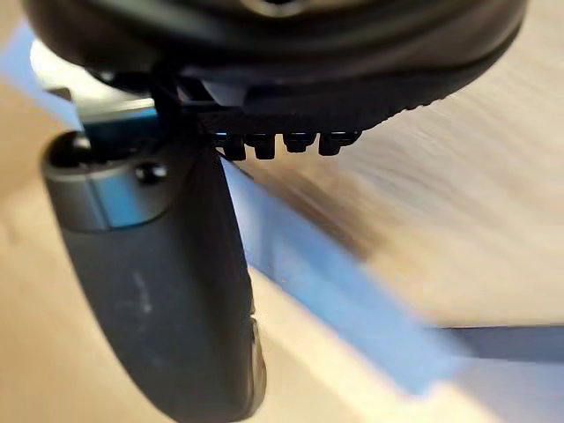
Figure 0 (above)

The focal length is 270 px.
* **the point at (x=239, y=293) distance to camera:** 7.7 centimeters.
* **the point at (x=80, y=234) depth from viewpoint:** 4.9 centimeters.
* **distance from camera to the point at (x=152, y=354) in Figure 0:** 6.2 centimeters.
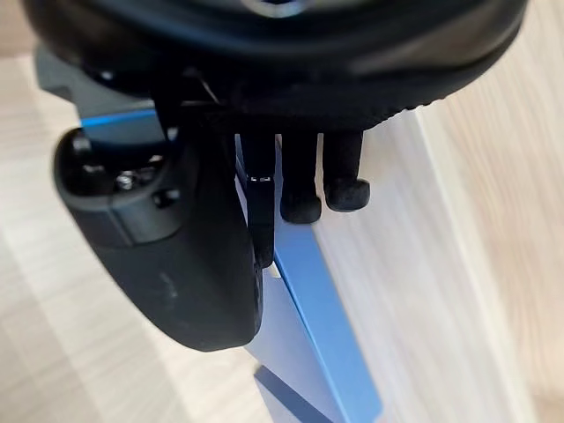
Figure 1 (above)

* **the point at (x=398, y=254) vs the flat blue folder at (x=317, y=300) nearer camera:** The point at (x=398, y=254).
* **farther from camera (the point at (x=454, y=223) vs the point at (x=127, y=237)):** The point at (x=454, y=223).
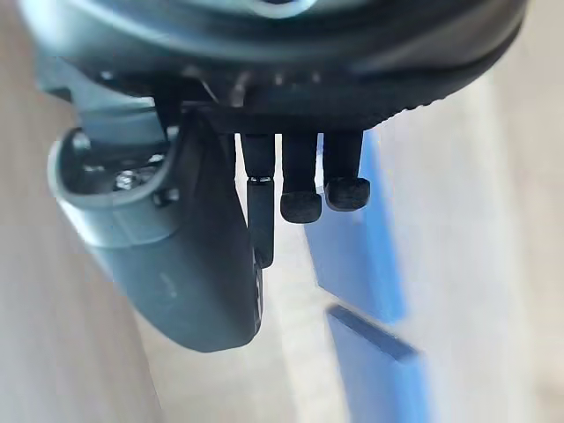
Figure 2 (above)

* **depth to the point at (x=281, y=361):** 49.6 centimeters.
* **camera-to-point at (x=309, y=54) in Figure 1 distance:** 4.3 centimeters.
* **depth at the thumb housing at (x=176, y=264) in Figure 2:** 6.1 centimeters.
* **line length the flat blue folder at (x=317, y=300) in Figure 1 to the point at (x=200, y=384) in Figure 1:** 31.2 centimeters.
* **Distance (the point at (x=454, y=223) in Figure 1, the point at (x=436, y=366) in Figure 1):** 8.5 centimeters.
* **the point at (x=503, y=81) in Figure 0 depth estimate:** 11.2 centimeters.
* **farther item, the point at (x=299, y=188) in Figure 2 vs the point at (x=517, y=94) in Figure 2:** The point at (x=517, y=94) in Figure 2.
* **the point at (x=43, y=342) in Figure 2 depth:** 27.0 centimeters.
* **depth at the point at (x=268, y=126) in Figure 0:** 7.3 centimeters.
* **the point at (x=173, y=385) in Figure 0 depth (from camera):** 6.6 centimeters.
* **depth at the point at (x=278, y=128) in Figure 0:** 7.5 centimeters.
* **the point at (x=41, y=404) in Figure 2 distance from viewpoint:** 24.4 centimeters.
